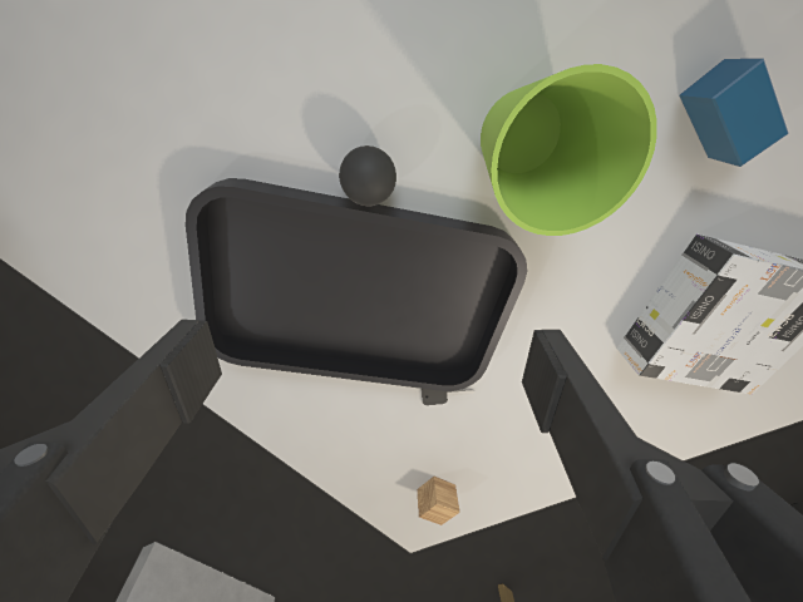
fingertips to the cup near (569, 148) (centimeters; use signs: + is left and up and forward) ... -12.1, 4.0, 17.5
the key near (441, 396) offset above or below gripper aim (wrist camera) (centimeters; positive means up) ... -21.5
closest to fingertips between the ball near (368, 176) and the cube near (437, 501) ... ball
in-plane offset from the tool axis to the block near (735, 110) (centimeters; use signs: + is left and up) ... -21.5, 6.3
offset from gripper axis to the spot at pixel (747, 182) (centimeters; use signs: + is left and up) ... -27.5, 1.2
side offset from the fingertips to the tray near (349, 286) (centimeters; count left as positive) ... 3.9
